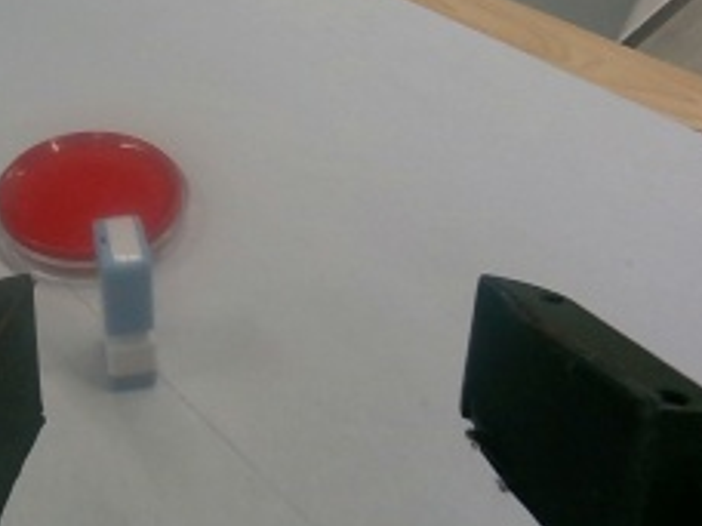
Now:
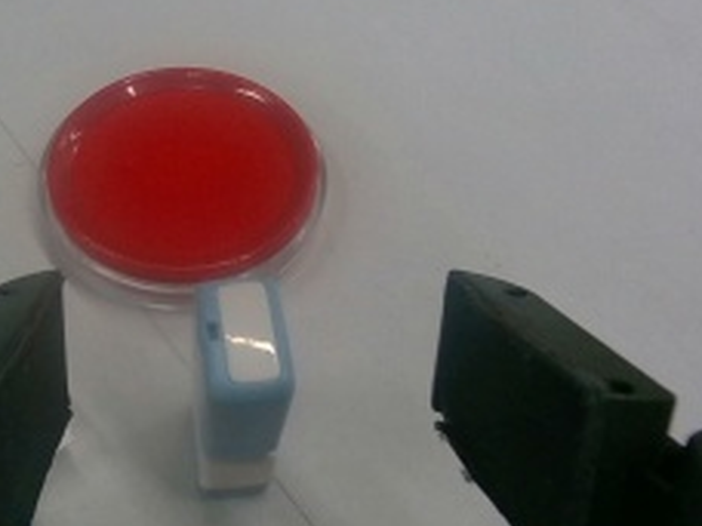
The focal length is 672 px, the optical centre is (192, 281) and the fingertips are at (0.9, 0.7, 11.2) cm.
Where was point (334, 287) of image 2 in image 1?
[199, 264]
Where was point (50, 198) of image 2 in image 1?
[0, 220]
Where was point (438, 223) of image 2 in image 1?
[275, 225]
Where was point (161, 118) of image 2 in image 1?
[75, 164]
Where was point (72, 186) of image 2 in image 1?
[16, 209]
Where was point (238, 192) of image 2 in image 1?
[129, 206]
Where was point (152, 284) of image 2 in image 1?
[74, 263]
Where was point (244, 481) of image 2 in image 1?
[137, 367]
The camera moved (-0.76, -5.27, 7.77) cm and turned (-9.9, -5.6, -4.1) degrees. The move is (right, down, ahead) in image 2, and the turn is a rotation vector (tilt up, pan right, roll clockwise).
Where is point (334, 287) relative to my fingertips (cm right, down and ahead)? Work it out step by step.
Match in image 1: (199, 264)
Lens distortion: small
Without the rotation = (199, 264) rotated by (9.9, 5.6, 4.1) degrees = (271, 149)
Disparity in y = 149 - 287 = -138 px
Pixels from centre = 149 - 281 = -132 px
Depth = (focal length × move down - pixels from centre × move ahead) / disparity = (672 × (-5.27) - (-132) × 7.77) / (-138) = (-3541.44 - (-1025.64)) / (-138) = -2515.8 / (-138) = 18.2 cm
Right of the camera = (x - centre x) × depth / focal length = (334 - 192) × 18.2 / 672 = 3.8 cm
Down from the camera = (y - centre y) × depth / focal length = (287 - 281) × 18.2 / 672 = 0.2 cm
Offset = (right, down, depth) - fingertips = (3.8, 0.2, 18.2) - (0.9, 0.7, 11.2) = (2.9, -0.5, 7.0) cm
Between the fingers? no
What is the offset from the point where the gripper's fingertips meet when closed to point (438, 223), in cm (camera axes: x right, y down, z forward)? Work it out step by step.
Match in image 1: (275, 225)
Lens distortion: small
Without the rotation = (275, 225) rotated by (9.9, 5.6, 4.1) degrees = (355, 112)
Disparity in y = 112 - 223 = -111 px
Pixels from centre = 112 - 281 = -169 px
Depth = (focal length × move down - pixels from centre × move ahead) / disparity = (672 × (-5.27) - (-169) × 7.77) / (-111) = (-3541.44 - (-1313.13)) / (-111) = -2228.31 / (-111) = 20.1 cm
Right of the camera = (x - centre x) × depth / focal length = (438 - 192) × 20.1 / 672 = 7.4 cm
Down from the camera = (y - centre y) × depth / focal length = (223 - 281) × 20.1 / 672 = -1.7 cm
Offset = (right, down, depth) - fingertips = (7.4, -1.7, 20.1) - (0.9, 0.7, 11.2) = (6.5, -2.4, 8.9) cm
Between the fingers? no
